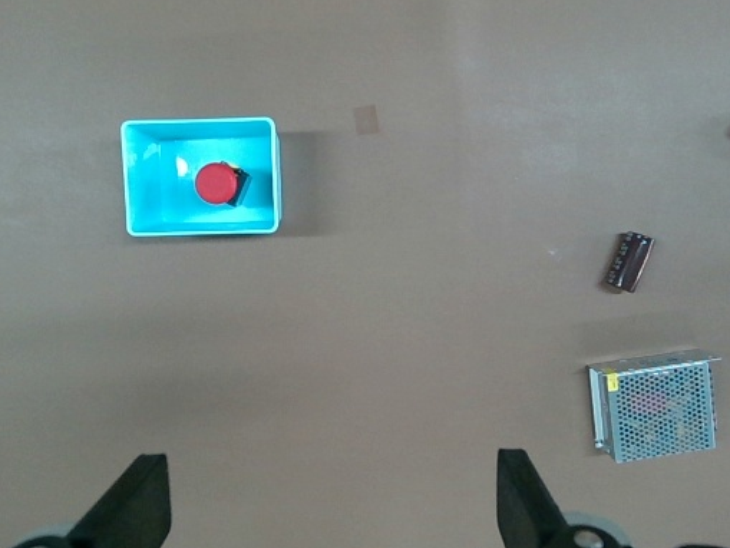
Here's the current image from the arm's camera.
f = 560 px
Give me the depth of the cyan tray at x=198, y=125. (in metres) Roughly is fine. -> 0.53 meters
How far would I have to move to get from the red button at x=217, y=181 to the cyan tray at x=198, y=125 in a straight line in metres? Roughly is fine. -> 0.06 meters
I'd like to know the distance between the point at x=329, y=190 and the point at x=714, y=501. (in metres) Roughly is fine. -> 0.56 meters
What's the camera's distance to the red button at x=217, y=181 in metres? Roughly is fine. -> 0.51 meters
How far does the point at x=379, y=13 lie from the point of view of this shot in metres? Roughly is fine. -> 0.57 meters
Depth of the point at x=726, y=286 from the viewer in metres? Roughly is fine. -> 0.61 meters
